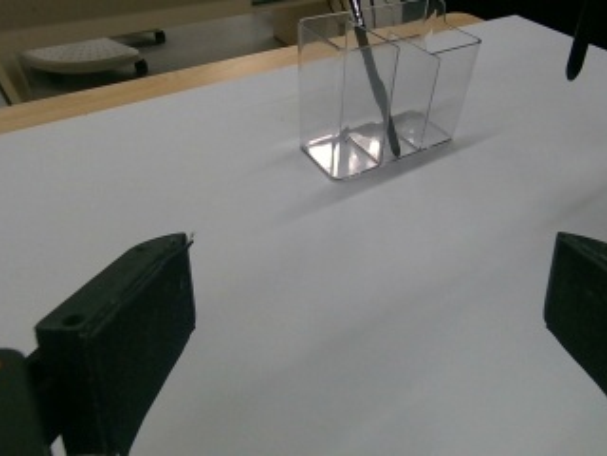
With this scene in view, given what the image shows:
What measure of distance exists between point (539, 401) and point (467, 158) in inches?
8.01

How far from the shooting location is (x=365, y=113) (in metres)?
0.283

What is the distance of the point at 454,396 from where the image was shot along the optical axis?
0.197 metres

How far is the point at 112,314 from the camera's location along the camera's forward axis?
65 millimetres

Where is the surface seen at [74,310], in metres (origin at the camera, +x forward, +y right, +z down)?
(0.064, -0.035, 0.013)

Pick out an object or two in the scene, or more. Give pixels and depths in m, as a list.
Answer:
- holder (389, 86): 0.278 m

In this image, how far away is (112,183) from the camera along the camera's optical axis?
315 millimetres

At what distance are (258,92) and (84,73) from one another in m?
1.705

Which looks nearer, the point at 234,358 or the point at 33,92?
the point at 234,358

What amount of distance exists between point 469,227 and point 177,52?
199.5 cm

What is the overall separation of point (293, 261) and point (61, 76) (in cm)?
192.2

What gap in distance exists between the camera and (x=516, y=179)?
0.317 meters

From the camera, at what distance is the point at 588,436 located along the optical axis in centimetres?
18.2

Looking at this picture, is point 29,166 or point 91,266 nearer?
point 91,266

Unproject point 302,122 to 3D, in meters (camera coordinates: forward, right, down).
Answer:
(0.325, 0.000, -0.083)

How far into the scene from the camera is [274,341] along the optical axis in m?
0.220

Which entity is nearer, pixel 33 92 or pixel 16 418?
pixel 16 418

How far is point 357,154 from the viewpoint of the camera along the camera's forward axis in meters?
0.307
